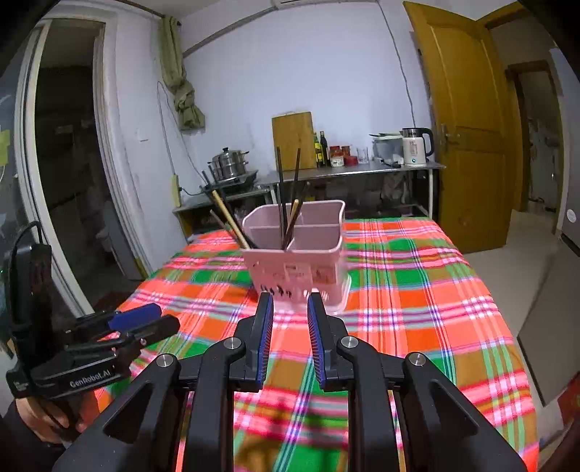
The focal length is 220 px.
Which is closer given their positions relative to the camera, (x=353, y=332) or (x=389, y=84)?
(x=353, y=332)

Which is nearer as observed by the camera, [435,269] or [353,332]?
[353,332]

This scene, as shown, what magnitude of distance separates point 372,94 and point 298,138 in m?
0.689

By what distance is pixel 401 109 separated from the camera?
4.324 ft

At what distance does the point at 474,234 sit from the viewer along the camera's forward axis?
4.225ft

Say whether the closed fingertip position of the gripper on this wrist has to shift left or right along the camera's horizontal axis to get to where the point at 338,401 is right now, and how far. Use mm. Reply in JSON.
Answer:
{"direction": "right", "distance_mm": 51}

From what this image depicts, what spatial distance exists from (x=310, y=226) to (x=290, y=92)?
1.573 m

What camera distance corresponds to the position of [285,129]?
4.988 ft

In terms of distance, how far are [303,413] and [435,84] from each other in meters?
1.661

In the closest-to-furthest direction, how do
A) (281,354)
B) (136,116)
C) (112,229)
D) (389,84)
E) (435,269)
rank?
(281,354) → (435,269) → (136,116) → (389,84) → (112,229)

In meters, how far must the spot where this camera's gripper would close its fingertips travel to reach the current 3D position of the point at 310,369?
0.156

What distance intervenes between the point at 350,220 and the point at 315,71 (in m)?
1.409

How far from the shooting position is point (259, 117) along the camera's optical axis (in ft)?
5.045

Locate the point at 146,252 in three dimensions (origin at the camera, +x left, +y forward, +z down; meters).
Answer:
(0.944, 1.267, 0.059)

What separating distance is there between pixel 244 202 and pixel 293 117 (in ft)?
2.419

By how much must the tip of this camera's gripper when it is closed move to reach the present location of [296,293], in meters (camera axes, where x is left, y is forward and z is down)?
(-0.011, 0.194, 0.037)

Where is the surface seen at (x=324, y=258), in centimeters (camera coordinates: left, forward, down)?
(-4.4, 27.1, 1.8)

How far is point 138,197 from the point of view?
1148 millimetres

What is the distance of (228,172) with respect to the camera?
4.727 feet

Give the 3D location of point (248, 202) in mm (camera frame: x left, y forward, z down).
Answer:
(259, 1434, -269)

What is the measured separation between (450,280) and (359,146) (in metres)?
1.479

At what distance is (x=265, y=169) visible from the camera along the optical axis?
5.645ft

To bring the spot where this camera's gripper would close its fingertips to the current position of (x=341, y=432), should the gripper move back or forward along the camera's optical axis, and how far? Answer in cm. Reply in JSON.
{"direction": "forward", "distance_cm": 2.5}

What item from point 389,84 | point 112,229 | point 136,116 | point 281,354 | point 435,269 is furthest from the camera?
point 112,229

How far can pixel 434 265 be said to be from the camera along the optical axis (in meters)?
0.340

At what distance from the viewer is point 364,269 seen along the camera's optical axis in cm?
38.0
